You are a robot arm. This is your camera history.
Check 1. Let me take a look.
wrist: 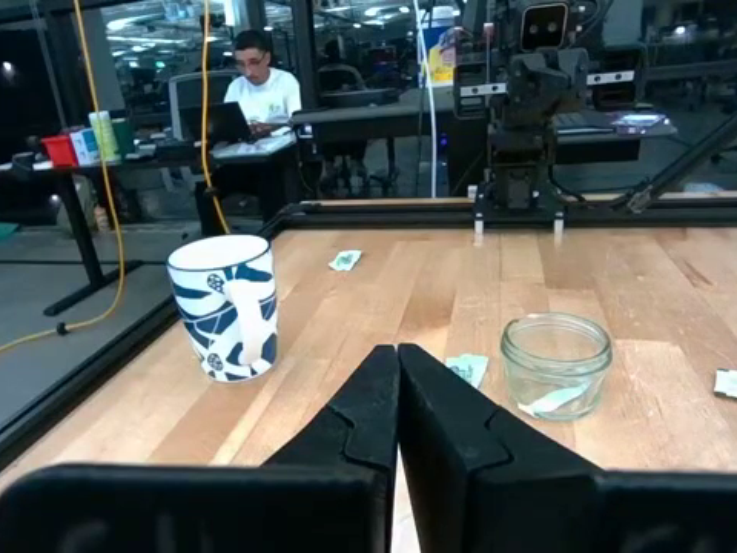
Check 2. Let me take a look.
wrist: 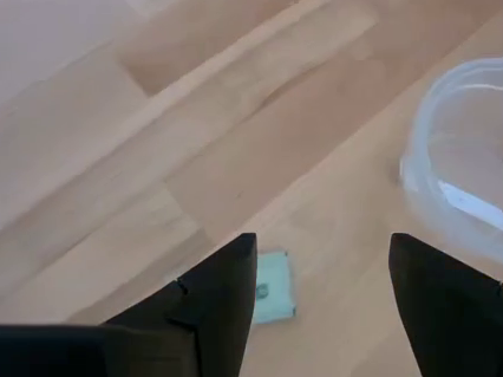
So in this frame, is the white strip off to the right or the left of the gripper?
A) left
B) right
B
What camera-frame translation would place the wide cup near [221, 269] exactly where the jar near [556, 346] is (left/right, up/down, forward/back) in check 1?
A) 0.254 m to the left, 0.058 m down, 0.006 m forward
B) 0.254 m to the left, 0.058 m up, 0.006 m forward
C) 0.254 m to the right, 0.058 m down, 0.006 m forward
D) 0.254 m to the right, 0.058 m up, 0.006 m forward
C
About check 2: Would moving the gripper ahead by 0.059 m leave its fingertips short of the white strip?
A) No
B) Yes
B
